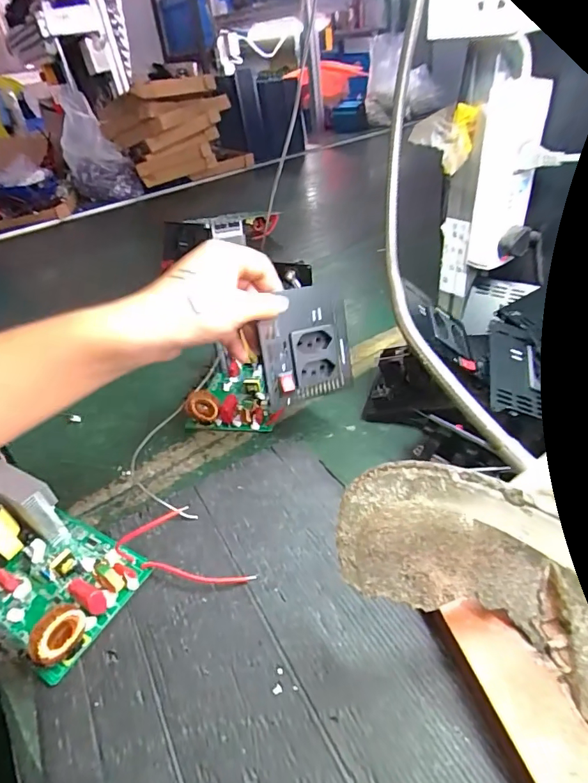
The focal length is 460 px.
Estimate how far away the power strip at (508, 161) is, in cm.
45.1
